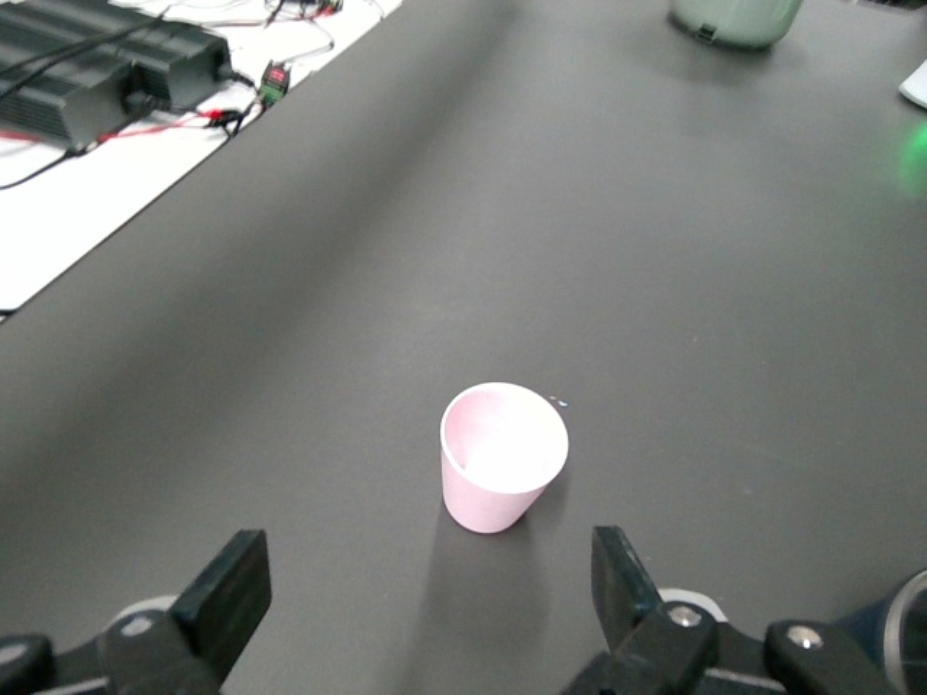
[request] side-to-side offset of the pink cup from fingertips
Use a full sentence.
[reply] The off-center distance of the pink cup from the gripper centerline is 3.4 cm right.
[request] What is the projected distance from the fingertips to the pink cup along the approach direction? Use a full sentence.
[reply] In the pointing direction, the distance still to close between the jaws and the pink cup is 21.6 cm.
